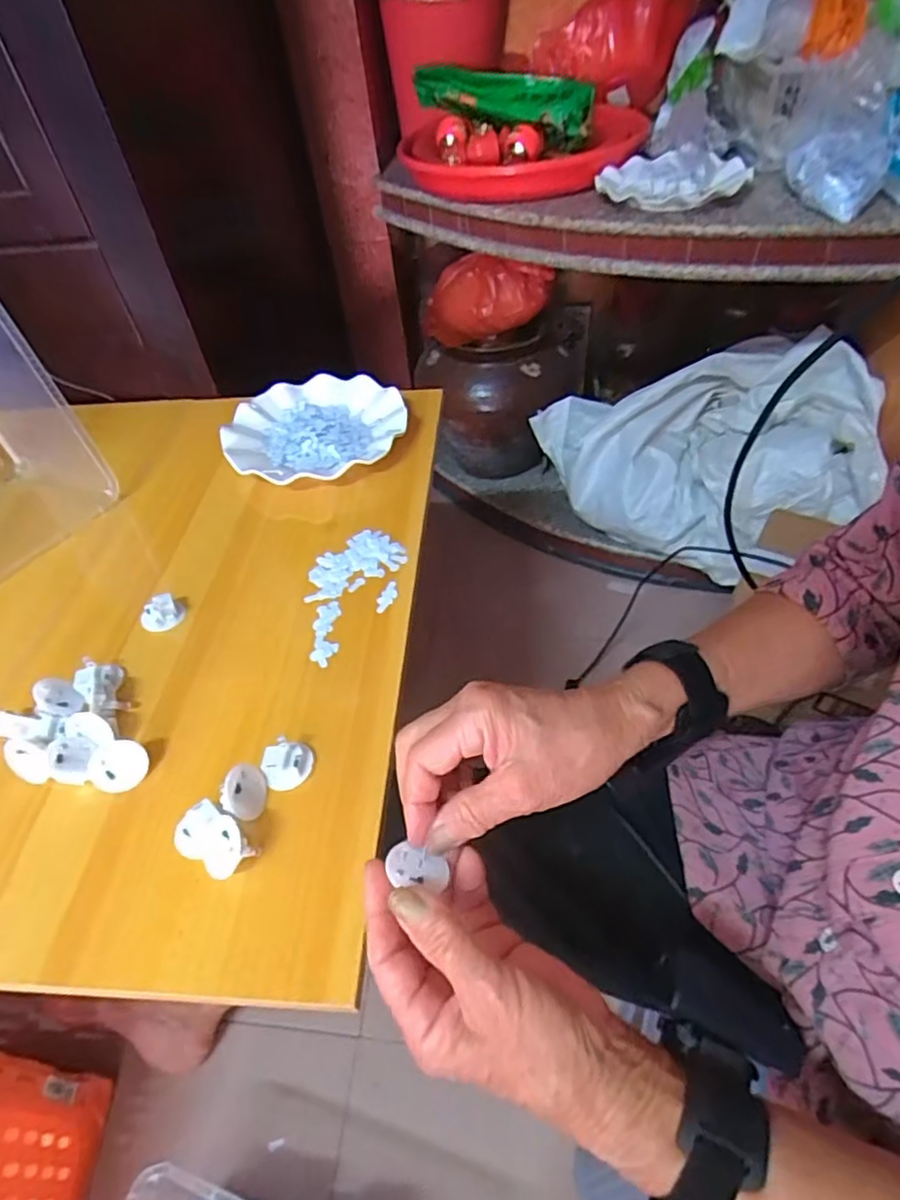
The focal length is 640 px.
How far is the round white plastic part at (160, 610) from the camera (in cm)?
51.3
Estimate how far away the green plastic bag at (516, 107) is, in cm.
90.6
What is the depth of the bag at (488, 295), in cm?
108.5
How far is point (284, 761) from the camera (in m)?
0.396
